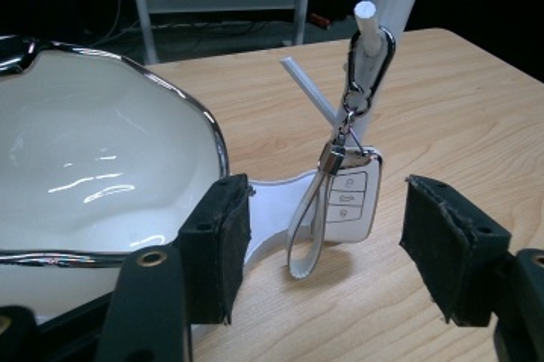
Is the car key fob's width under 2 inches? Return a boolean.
True
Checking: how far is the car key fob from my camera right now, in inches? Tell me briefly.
The estimated depth of the car key fob from the camera is 7.9 inches.
